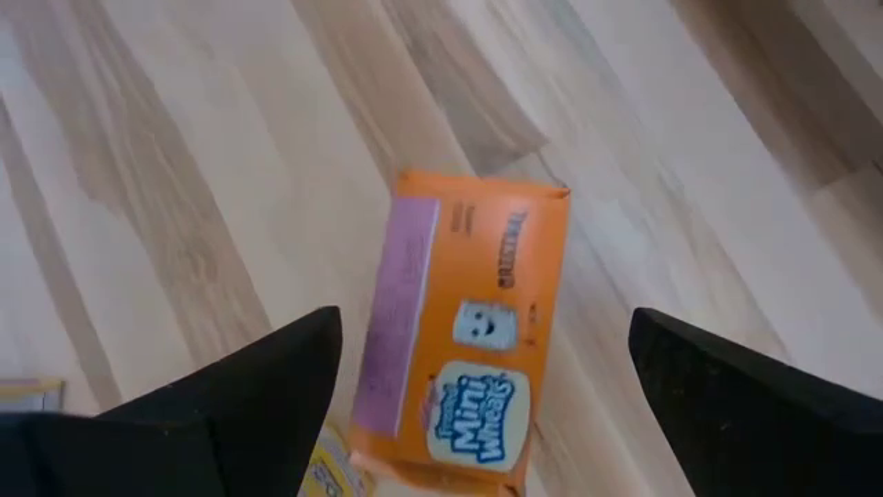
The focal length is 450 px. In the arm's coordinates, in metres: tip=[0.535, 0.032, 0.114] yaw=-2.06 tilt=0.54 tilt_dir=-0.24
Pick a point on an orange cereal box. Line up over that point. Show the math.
Orange cereal box: at (462, 325)
Spot straight below the gripper: (486, 327)
Offset right in the picture ≈ -0.004 m
Offset up in the picture ≈ 0.000 m
Picture right, in the arm's axes = (cos(yaw), sin(yaw)) = (cos(-2.06), sin(-2.06)) = (-0.470, -0.883)
Picture up, in the arm's axes = (-sin(yaw), cos(yaw)) = (0.883, -0.470)
Move = offset right × picture right + offset up × picture up = -0.004 × (-0.470, -0.883) + 0.000 × (0.883, -0.470) = (0.002, 0.004) m
New position = tip + move = (0.535, 0.032) + (0.002, 0.004) = (0.537, 0.036) m
Distance to move = √(0.002² + 0.004²) = 0.004 m
Lined up already (within 0.02 m)? 0.004 < 0.02, so yes
